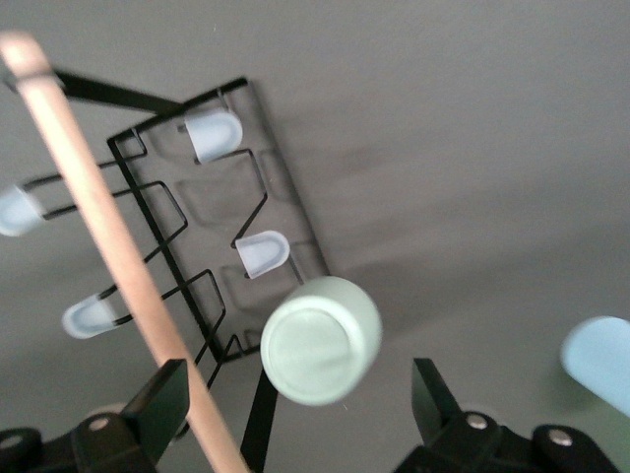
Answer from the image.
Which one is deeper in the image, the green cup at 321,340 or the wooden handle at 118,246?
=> The more distant is the green cup.
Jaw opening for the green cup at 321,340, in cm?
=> I'd estimate 5.7 cm.
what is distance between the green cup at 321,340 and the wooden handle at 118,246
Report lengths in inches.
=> Somewhere around 4.2 in.
